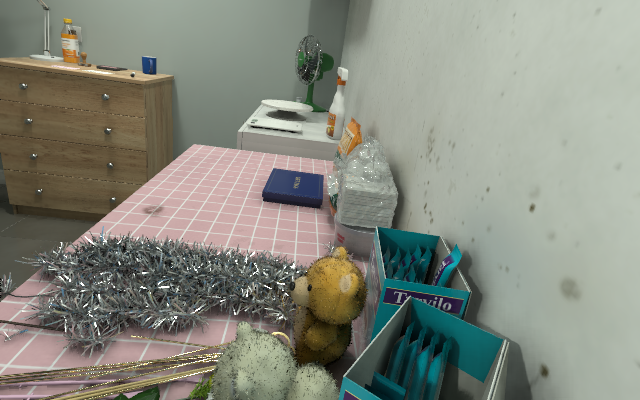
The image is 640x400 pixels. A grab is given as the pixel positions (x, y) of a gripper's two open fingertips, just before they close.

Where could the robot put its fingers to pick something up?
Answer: [[79, 360], [99, 330]]

